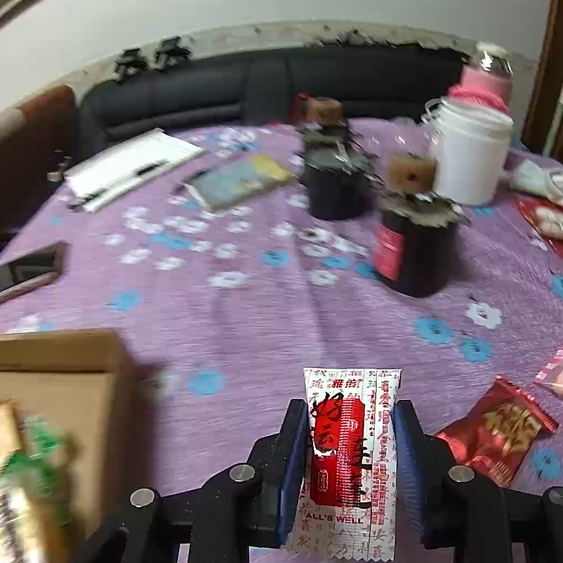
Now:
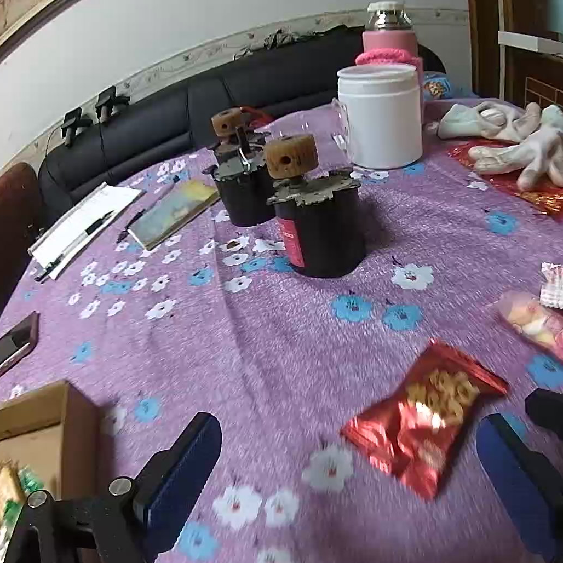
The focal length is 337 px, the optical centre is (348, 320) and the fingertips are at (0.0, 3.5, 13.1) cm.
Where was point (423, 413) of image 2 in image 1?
[497, 437]
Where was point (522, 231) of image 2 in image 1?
out of view
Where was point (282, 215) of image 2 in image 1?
[391, 226]
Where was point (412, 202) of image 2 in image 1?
[491, 245]
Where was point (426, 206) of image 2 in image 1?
[503, 253]
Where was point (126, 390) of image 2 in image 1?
[179, 356]
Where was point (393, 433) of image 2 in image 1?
[472, 450]
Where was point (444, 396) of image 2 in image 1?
[514, 427]
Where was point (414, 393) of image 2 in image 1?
[492, 419]
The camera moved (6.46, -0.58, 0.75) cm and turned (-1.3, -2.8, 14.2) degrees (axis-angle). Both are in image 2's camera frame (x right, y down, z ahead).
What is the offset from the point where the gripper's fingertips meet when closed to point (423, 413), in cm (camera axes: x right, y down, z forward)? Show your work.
Same point in image 1: (497, 437)
Lens distortion: too large to triangulate
Depth ~ 14.6 cm
Right of the camera ~ 3.4 cm
Down from the camera ~ 4.2 cm
Offset = (right, down, depth) - fingertips = (3.4, 4.2, 14.6) - (0.0, 3.5, 13.1) = (3.4, 0.7, 1.5) cm
Between the fingers? maybe
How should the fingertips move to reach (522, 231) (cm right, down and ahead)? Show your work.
Same point in image 1: out of view, so can't triangulate
Depth ~ 21.8 cm
Right of the camera ~ 12.8 cm
Down from the camera ~ -6.6 cm
Offset = (right, down, depth) - fingertips = (12.8, -6.6, 21.8) - (0.0, 3.5, 13.1) = (12.8, -10.1, 8.7) cm
Between the fingers? no
